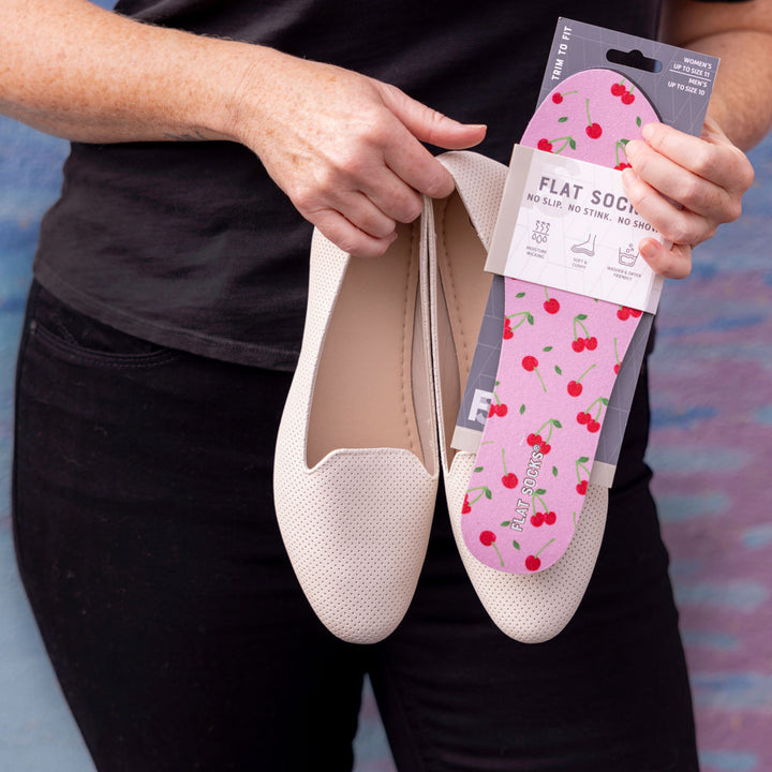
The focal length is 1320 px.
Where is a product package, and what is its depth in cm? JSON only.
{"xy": [568, 293], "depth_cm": 66.8}
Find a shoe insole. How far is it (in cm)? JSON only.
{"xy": [551, 361], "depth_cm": 67.6}
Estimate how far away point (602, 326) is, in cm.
66.9
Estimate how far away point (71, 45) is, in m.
0.687
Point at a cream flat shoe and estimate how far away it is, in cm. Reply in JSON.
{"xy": [450, 374], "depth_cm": 72.3}
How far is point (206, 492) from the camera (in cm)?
76.1
